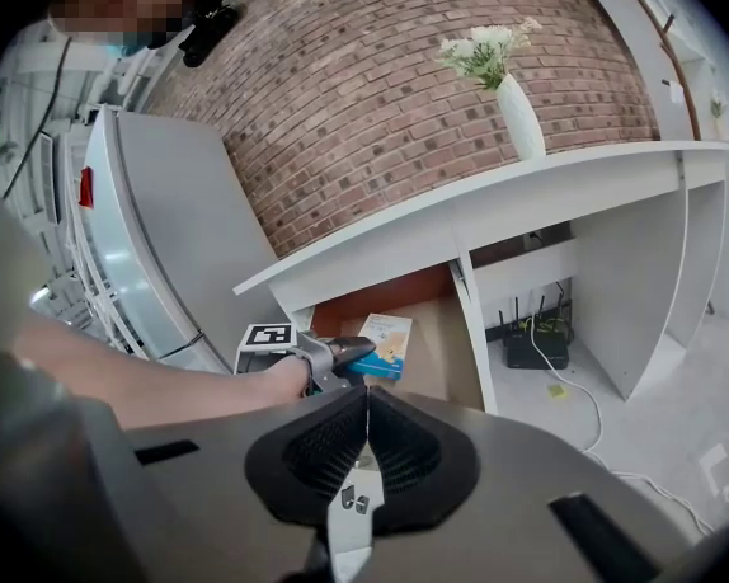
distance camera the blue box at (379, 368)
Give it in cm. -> around 27.5cm
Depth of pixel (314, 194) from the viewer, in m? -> around 0.755m
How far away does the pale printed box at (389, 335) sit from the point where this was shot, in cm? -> around 33.7cm
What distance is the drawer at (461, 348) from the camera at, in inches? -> around 11.6in
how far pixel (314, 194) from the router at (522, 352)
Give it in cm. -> around 112.5cm
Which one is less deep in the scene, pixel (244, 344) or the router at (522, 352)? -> pixel (244, 344)
